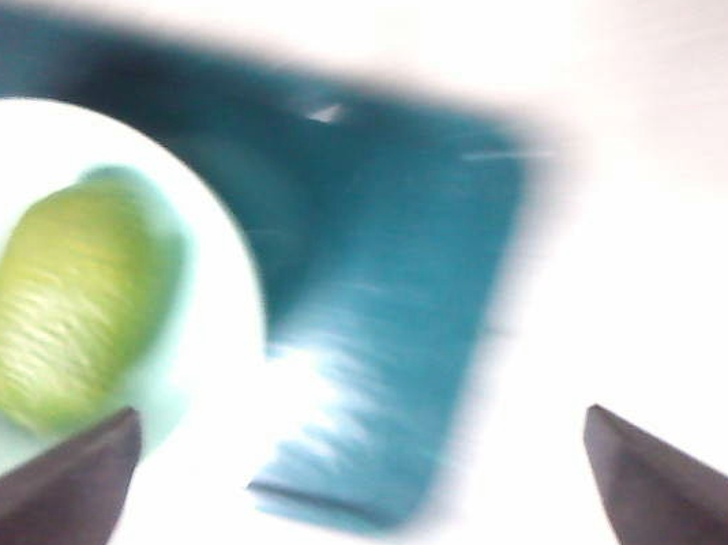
Between the spot at pixel (385, 536) and the spot at pixel (588, 154), the one closer to the camera is the spot at pixel (588, 154).
Measured from the camera, the spot at pixel (315, 281) is 21.7 cm away.
Measured from the camera, the spot at pixel (420, 279) is 21.6 cm away.
The vector from the spot at pixel (420, 279) to the spot at pixel (387, 349) has a length of 2.8 cm.
